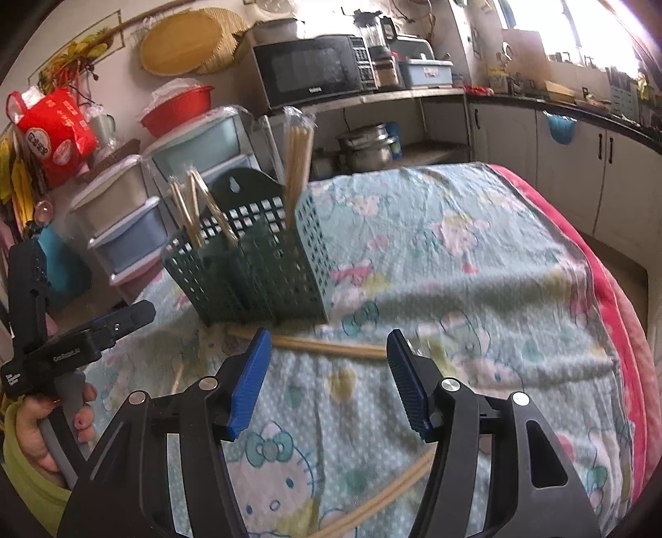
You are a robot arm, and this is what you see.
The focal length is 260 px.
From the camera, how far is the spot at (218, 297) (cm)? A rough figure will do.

roughly 27 cm

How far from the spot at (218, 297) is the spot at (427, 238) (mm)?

roughly 278 mm

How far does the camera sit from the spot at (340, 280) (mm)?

roughly 309 mm

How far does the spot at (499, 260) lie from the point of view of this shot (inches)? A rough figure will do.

roughly 10 in

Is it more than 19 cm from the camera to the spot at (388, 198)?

yep

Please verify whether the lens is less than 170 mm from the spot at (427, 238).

nope

